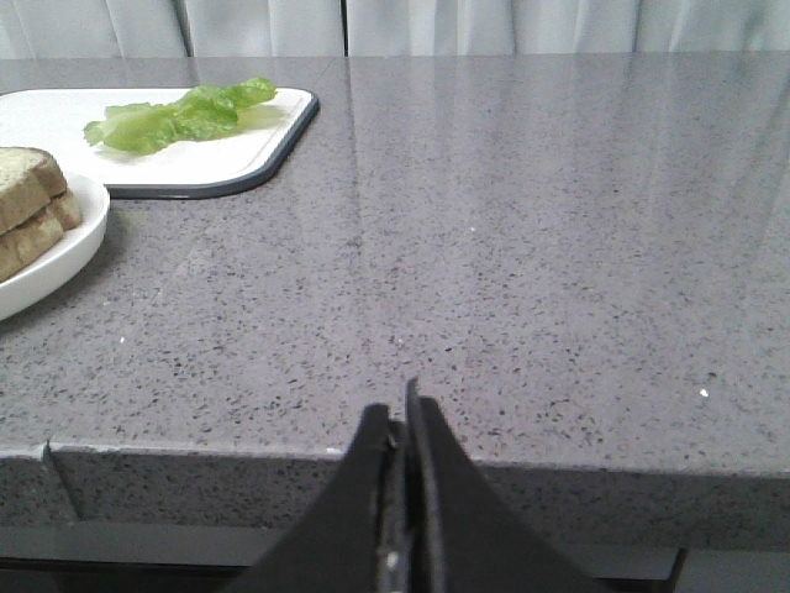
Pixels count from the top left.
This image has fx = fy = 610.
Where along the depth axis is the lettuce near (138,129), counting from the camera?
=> about 42.8 centimetres
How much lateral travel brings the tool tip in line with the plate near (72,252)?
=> left 14.8 centimetres
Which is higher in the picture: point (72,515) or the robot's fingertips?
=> the robot's fingertips
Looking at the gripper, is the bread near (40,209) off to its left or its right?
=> left
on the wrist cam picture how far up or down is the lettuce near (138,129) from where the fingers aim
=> up 2.1 centimetres
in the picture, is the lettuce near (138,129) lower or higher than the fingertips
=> higher
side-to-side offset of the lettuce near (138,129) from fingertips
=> left 18.2 centimetres
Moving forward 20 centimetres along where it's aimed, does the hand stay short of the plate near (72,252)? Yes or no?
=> no
